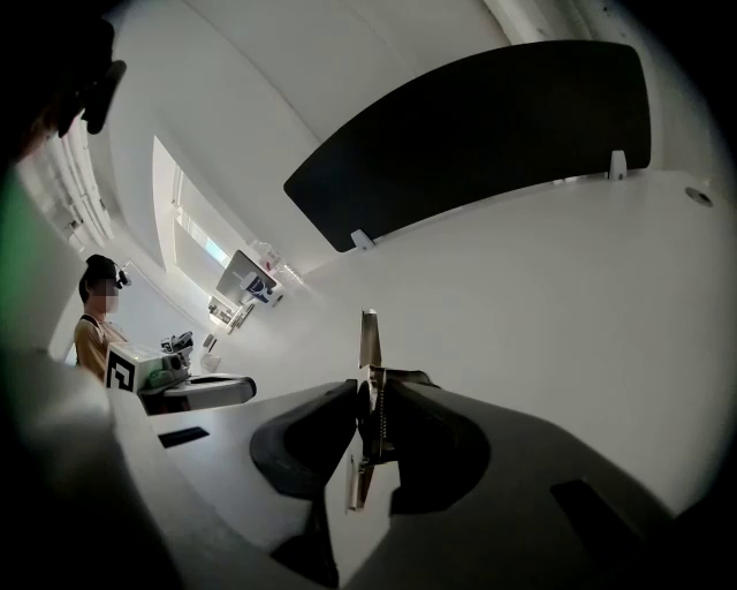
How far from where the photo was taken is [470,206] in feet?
1.070

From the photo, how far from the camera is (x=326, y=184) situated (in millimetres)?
349

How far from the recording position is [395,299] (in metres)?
0.281

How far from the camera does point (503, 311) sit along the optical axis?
16.7 centimetres

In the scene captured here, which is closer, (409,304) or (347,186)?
(409,304)

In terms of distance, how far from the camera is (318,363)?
0.284 metres

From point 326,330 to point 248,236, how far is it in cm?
58.3

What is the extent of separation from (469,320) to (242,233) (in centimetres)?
81.8

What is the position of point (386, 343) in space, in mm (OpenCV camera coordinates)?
(21, 70, 234)

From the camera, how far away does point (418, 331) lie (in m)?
0.218

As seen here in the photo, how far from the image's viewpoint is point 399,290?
0.952ft

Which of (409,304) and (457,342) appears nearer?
(457,342)

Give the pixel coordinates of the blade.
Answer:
(369,347)

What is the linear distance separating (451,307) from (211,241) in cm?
109.7

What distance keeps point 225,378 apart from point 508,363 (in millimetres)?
316

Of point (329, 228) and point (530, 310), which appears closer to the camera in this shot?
point (530, 310)

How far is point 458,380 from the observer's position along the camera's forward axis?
152mm

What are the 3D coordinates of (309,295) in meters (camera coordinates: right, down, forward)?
(-0.182, 0.006, 0.495)
